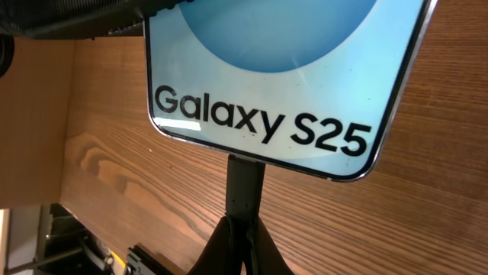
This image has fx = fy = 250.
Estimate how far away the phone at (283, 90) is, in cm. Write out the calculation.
Physical size ≈ 6.9 cm
Edge pixels: (148, 90), (402, 90)
Size in pixels = 402 − 148 = 254 px
Distance from the camera = focal length × physical size / size in pixels = 250 × 6.9 / 254 = 6.8 cm
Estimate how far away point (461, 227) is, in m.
0.223
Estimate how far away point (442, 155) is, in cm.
23.1
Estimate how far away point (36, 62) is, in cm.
63.6
